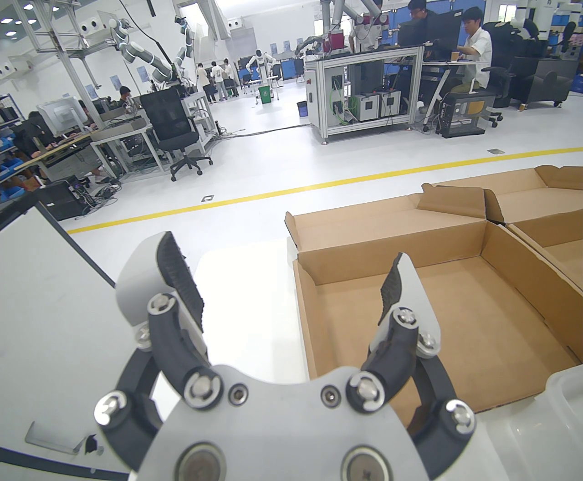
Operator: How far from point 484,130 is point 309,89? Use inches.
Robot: Straight line: 89.2 inches.
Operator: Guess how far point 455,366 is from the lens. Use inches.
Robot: Close to 9.5 inches.
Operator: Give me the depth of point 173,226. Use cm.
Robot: 203.3 centimeters from the camera.
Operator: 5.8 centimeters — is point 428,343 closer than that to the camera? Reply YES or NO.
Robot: NO.
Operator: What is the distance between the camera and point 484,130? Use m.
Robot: Point 484,130 sits about 2.437 meters away.
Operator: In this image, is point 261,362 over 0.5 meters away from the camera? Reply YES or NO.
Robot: NO.
